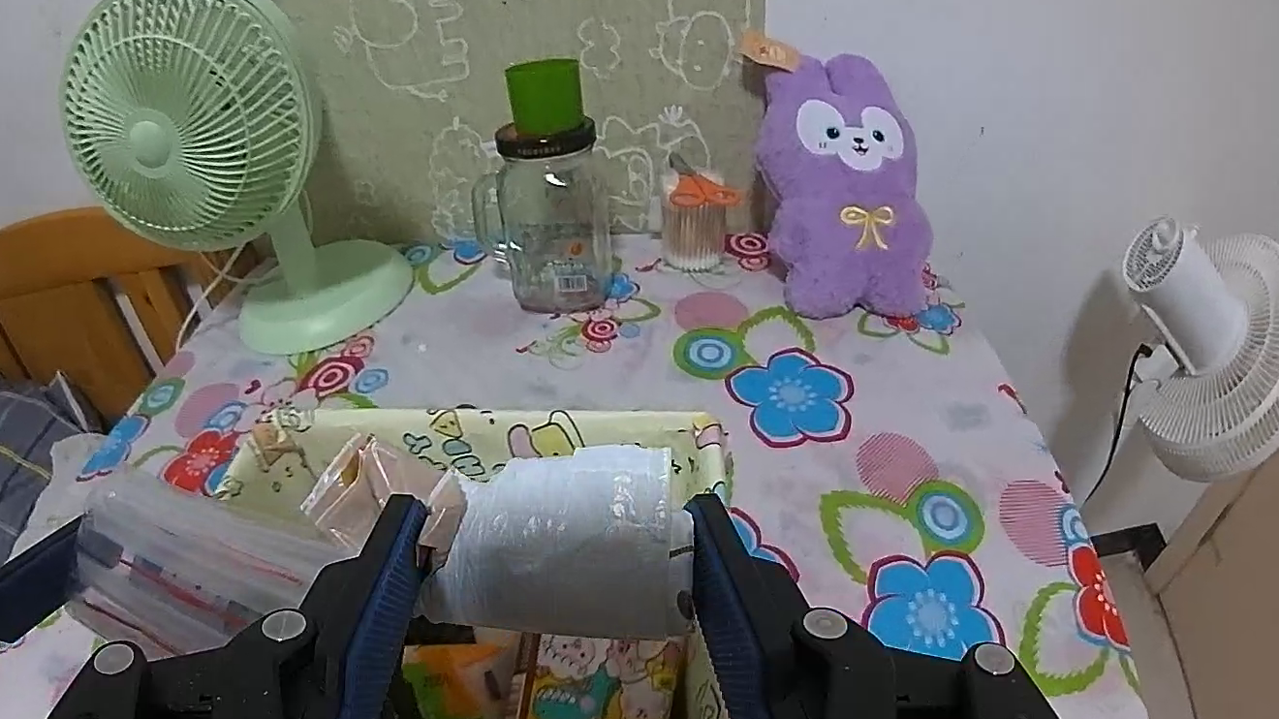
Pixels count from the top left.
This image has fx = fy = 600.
<question>Which side of the image has the purple plush seen at (851, 234) in it, left or right?</question>
<answer>right</answer>
<question>From the camera's view, can you rule out the white plastic-bag roll seen at (566, 545) being to the left of the purple plush seen at (851, 234)?</question>
<answer>no</answer>
<question>Which one would leave less free room on a small plate if set down on it, the white plastic-bag roll seen at (566, 545) or the purple plush seen at (851, 234)?</question>
<answer>the purple plush</answer>
